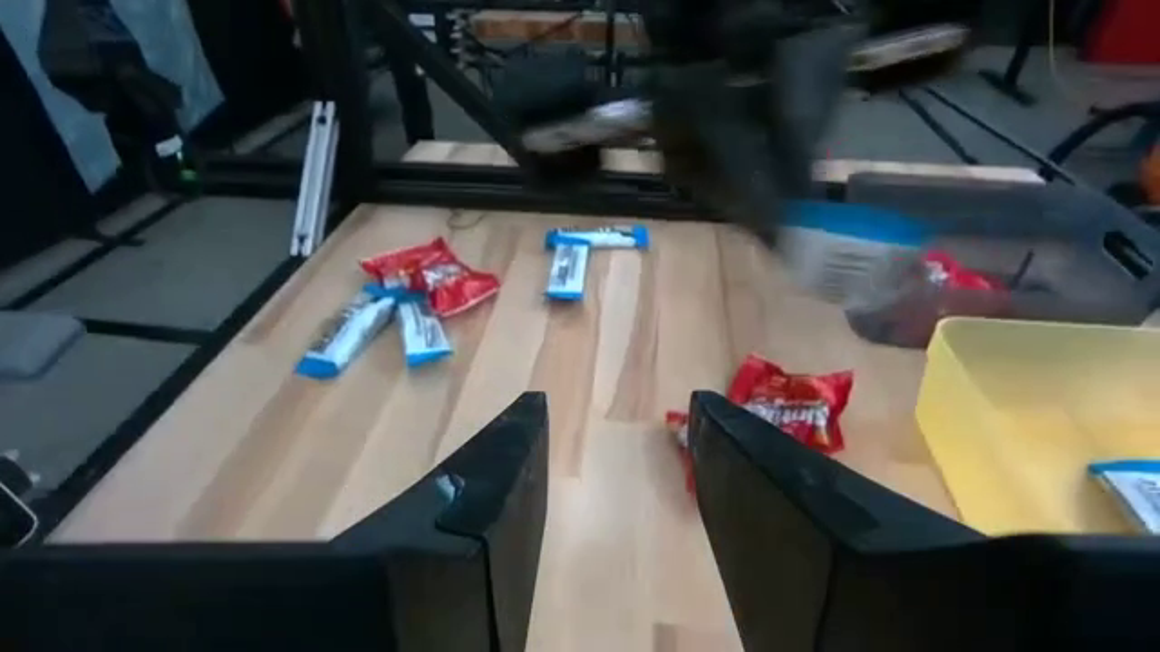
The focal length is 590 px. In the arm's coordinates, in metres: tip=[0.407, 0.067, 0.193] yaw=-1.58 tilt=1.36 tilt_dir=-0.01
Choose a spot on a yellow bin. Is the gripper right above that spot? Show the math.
Yellow bin: pixel (1041, 390)
Going straight down, the gripper lands: below the picture
Error right in the picture ≈ 0.284 m
Error up in the picture ≈ 0.209 m
Picture right, in the arm's axes = (cos(yaw), sin(yaw)) = (cos(-1.58), sin(-1.58)) = (-0.009, -1.000)
Picture up, in the arm's axes = (-sin(yaw), cos(yaw)) = (1.000, -0.009)
Move = error right × picture right + error up × picture up = 0.284 × (-0.009, -1.000) + 0.209 × (1.000, -0.009) = (0.206, -0.286) m
Target = tip + move = (0.407, 0.067) + (0.206, -0.286) = (0.613, -0.219) m
Length of the move = √(0.206² + (-0.286)²) = 0.352 m
Lined up (within 0.02 m)? 0.352 ≥ 0.02, so no
